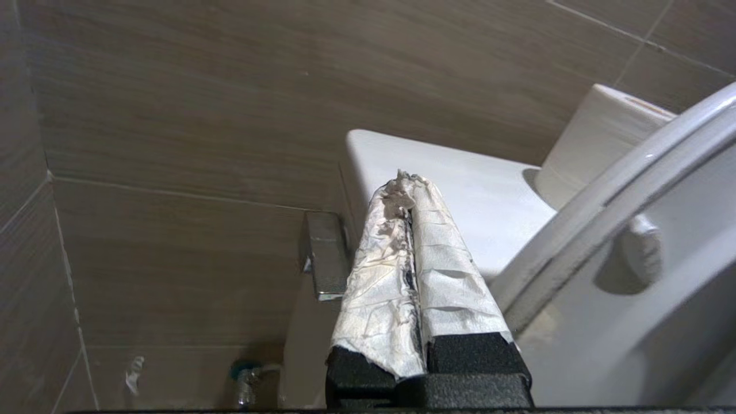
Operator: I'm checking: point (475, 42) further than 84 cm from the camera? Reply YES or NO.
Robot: NO
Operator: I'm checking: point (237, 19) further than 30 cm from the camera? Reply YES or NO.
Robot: YES
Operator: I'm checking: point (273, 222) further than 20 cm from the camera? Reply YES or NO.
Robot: YES
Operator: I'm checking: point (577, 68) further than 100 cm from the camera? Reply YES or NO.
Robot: NO
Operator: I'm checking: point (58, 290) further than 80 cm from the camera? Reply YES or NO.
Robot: NO
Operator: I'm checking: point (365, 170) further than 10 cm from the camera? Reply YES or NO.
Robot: YES
